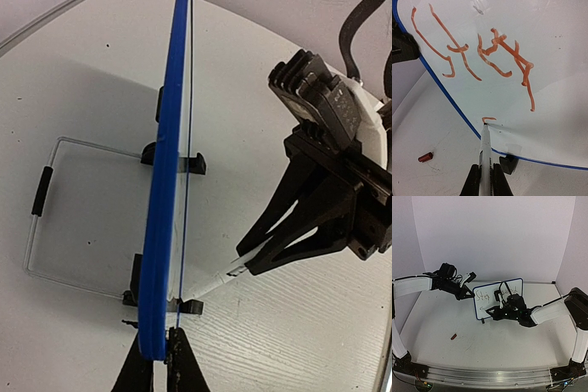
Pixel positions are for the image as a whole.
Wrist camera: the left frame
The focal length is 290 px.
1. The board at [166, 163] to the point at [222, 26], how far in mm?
567
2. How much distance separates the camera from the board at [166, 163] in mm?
70
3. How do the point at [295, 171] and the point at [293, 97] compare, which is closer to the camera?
point at [293, 97]
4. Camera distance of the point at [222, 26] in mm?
521
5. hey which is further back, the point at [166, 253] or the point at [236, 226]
point at [236, 226]
